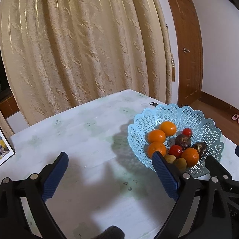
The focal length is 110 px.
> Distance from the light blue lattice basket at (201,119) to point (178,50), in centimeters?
128.5 cm
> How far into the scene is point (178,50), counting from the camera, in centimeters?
105.0 cm
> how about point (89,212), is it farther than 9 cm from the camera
yes
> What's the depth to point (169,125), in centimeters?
25.0 cm
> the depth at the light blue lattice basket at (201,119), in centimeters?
23.3 cm
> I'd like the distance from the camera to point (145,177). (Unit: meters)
0.190 m
